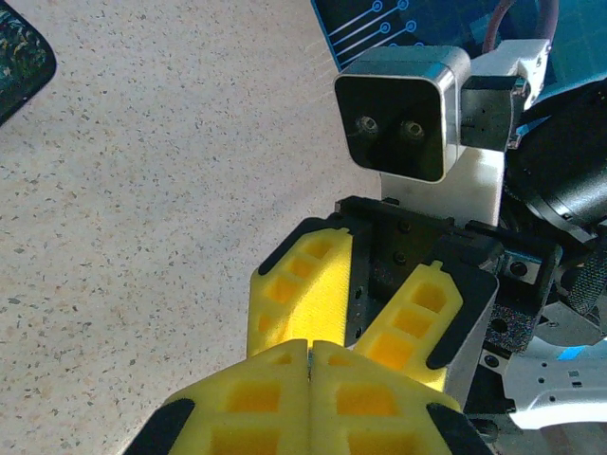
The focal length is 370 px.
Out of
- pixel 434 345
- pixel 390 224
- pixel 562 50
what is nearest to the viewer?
pixel 434 345

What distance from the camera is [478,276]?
0.395ft

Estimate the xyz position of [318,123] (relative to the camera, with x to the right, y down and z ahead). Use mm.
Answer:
(21, -147, 524)

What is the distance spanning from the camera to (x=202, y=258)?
0.293 m

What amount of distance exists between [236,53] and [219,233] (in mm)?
215

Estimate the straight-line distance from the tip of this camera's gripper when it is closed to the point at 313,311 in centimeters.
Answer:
4.3

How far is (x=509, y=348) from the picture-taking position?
14.5 centimetres

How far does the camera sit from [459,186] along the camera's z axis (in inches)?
5.81

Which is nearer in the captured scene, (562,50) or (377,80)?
(377,80)

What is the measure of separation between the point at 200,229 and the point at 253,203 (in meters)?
0.076

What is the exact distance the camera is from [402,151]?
13.5cm

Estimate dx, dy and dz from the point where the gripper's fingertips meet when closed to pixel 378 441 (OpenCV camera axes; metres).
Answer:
(0.011, 0.000, -0.035)

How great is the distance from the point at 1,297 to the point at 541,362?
47.0 centimetres

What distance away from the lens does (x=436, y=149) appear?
12.6cm

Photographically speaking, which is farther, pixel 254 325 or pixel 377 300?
pixel 377 300

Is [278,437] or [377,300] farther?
[377,300]

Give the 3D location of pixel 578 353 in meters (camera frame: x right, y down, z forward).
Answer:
(0.287, 0.132, 0.381)

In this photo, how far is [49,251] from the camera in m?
0.205

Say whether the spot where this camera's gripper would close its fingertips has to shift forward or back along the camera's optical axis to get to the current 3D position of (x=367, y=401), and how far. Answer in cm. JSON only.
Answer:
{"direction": "back", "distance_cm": 2.1}

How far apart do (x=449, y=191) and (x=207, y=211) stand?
21.2cm

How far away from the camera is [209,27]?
0.375m

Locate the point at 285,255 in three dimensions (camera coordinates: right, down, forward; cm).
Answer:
(-0.7, 1.1, 14.4)

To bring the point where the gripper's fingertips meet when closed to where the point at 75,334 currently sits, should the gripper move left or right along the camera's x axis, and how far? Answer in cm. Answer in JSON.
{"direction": "left", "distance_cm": 12.9}

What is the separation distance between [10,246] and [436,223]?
211 mm

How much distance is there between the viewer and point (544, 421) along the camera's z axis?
371mm

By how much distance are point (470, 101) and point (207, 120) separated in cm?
26.8

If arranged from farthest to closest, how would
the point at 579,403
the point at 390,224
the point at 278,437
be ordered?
the point at 579,403 → the point at 390,224 → the point at 278,437
